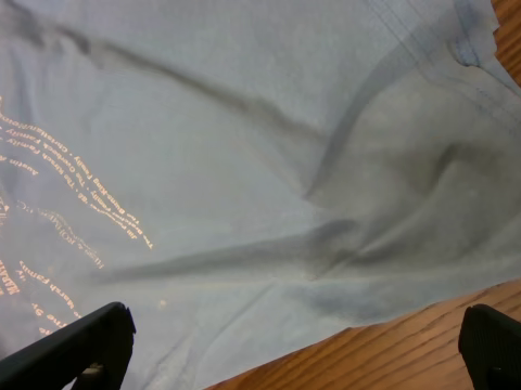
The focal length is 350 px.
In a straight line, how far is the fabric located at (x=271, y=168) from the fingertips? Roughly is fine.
152mm
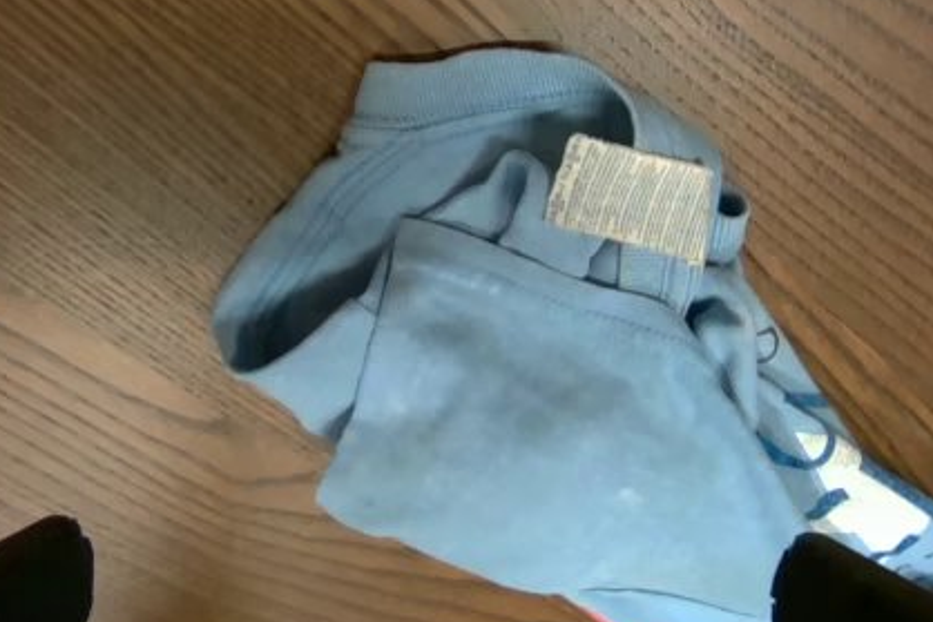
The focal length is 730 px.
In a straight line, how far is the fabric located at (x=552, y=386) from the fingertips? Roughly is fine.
132mm
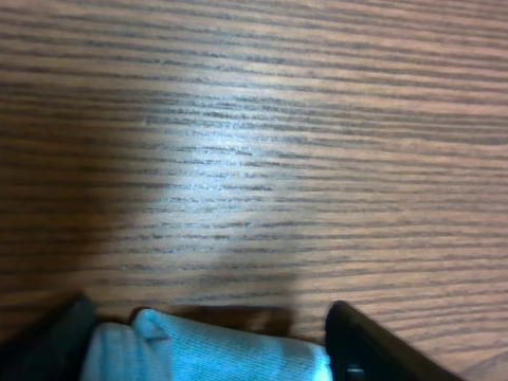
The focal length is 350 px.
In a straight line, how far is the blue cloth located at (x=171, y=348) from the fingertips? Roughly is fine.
16mm
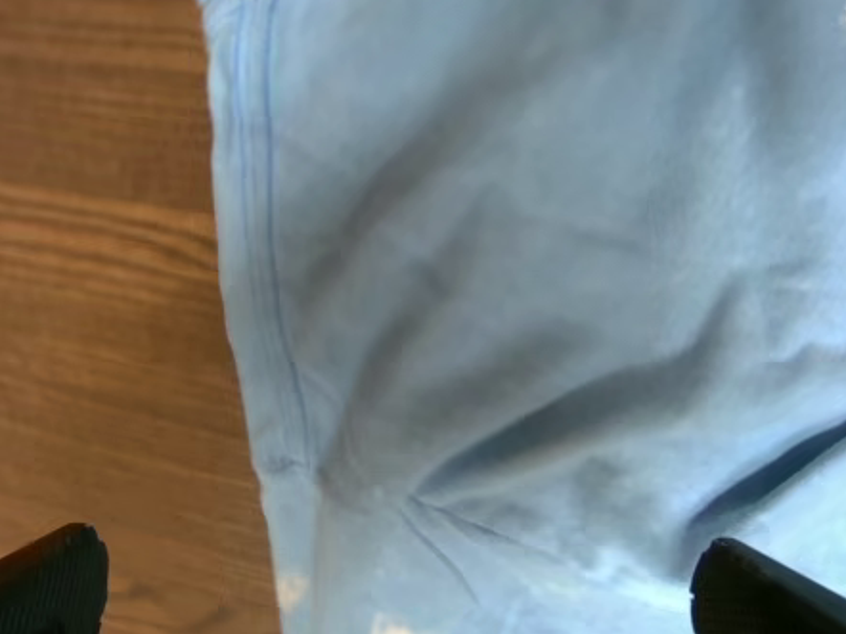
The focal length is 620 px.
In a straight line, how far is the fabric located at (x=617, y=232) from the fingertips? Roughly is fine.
116mm
